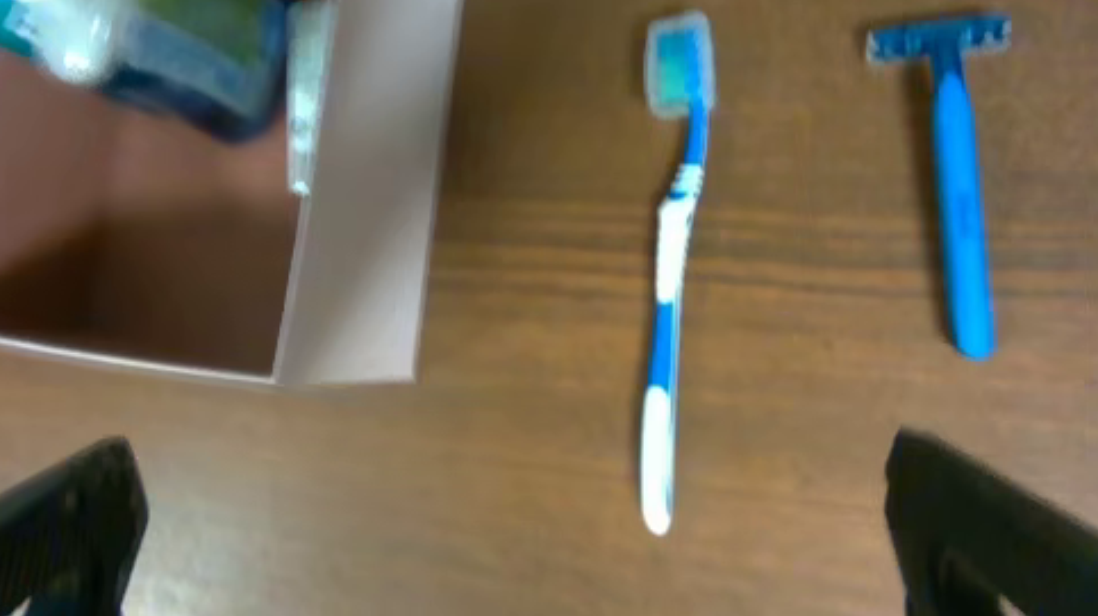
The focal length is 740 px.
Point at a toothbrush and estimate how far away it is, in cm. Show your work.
Pixel: (680, 51)
Edges: (672, 519), (680, 17)
Span in pixels = sqrt((680 - 672)**2 + (519 - 17)**2) = 502 px
True span ~ 18.7 cm
Depth = focal length * true span / span in pixels = 740 * 18.7 / 502 = 27.6 cm
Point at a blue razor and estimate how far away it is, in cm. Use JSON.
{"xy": [944, 39], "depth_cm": 25.0}
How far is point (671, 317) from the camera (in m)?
0.270
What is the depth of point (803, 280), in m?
0.261
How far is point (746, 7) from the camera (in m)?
0.285
